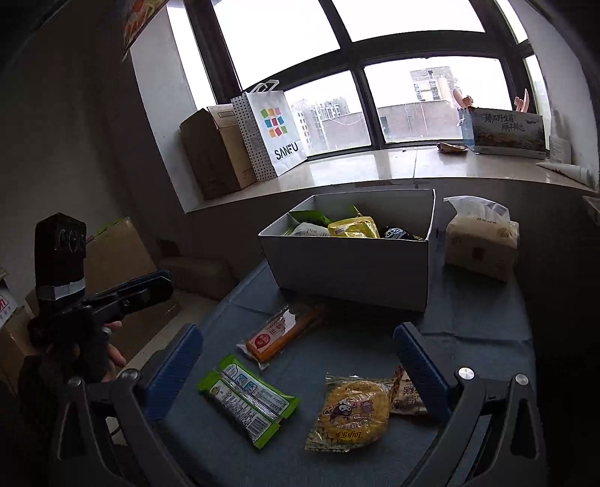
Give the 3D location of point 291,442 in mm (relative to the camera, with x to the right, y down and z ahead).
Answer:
(-4, 204, 197)

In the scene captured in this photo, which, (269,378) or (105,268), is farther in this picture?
(105,268)

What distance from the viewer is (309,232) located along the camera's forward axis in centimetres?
41.4

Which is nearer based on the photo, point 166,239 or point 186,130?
point 186,130

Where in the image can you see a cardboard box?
(215,150)

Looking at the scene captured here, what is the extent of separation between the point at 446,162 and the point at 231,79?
1.219 meters

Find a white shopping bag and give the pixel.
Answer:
[271,131]

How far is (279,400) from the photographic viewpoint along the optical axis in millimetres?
238

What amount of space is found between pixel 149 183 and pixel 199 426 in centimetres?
114.6

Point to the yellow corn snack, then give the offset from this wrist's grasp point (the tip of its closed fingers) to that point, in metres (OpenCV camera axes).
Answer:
(352, 410), offset (0.058, 0.120, 0.068)

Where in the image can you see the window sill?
(356, 168)

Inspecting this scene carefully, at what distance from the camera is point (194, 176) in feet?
3.146

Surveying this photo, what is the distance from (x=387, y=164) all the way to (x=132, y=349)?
116.6 centimetres

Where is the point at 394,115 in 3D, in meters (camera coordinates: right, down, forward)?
(0.436, -0.632, 0.804)

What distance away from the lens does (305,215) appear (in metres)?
0.453

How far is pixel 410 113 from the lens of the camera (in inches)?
29.94

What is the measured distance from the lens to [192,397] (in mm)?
280

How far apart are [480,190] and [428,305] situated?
0.950 feet

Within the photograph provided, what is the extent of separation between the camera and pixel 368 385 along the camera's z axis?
0.219 m

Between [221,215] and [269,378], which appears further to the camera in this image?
[221,215]

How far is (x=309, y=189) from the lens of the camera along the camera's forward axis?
584mm
